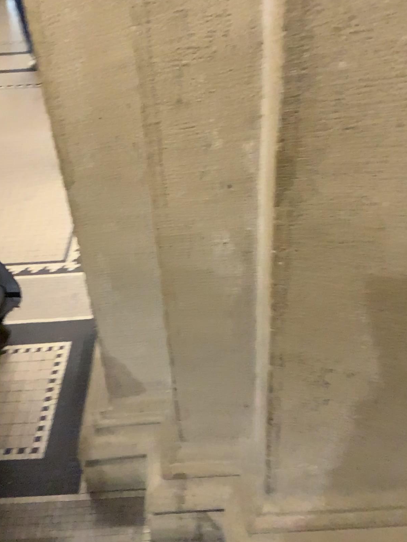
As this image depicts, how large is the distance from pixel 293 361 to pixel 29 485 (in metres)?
0.99

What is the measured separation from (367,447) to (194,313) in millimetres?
437

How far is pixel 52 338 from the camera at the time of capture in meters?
2.00

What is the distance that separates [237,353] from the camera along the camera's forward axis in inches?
43.9

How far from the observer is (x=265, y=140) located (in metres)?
0.71

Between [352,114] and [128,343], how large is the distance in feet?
2.68

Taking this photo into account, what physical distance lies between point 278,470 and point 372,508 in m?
0.24

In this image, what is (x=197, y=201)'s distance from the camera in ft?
2.94

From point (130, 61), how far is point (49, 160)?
2.51 metres

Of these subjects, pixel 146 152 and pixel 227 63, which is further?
pixel 146 152

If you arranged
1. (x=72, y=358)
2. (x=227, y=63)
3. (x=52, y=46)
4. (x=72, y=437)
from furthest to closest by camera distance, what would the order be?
(x=72, y=358)
(x=72, y=437)
(x=52, y=46)
(x=227, y=63)

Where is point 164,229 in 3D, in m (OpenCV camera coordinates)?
(-0.07, -0.07, 0.92)

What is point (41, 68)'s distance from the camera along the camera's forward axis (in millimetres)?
899

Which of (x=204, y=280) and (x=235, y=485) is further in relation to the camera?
(x=235, y=485)

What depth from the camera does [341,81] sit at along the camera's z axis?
64cm

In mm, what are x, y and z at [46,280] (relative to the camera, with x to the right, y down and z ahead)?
(-663, 38, 2287)

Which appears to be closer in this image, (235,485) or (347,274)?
(347,274)

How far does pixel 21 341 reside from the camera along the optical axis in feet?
6.55

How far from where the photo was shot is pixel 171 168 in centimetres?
86

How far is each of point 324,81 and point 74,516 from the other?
1.29m

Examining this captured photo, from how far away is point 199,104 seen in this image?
0.80m

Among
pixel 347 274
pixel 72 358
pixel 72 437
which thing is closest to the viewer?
pixel 347 274

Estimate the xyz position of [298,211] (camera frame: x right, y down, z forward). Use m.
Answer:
(0.13, -0.08, 0.75)
